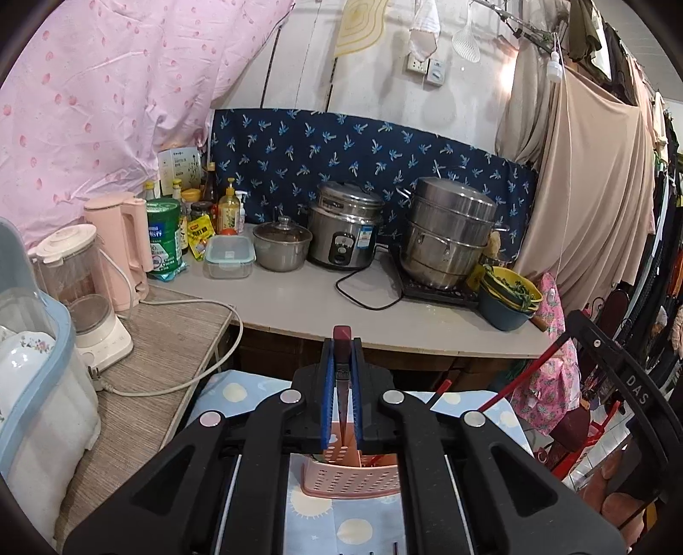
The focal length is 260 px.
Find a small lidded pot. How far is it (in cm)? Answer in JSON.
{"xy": [282, 246], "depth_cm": 75.0}
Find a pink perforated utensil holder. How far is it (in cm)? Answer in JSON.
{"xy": [350, 480], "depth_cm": 25.5}
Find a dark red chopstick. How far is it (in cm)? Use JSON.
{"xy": [342, 363], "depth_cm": 11.6}
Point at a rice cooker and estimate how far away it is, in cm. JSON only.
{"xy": [342, 231], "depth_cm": 79.1}
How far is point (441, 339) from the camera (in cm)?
64.8
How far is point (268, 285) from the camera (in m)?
0.713
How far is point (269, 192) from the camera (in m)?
1.055
